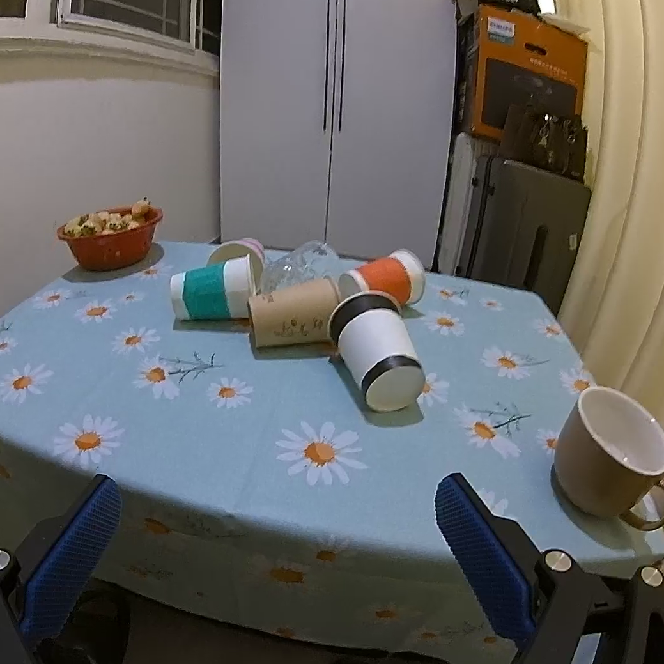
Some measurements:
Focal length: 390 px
Q: Would 'it's to the left of the teal-banded cup near x=214, y=291' be a correct hint for locating the black-and-white paper cup near x=367, y=326 in this photo?
A: No
Q: After rotating this photo by 180 degrees, is the teal-banded cup near x=214, y=291 to the left or right of the black-and-white paper cup near x=367, y=326?
A: Right
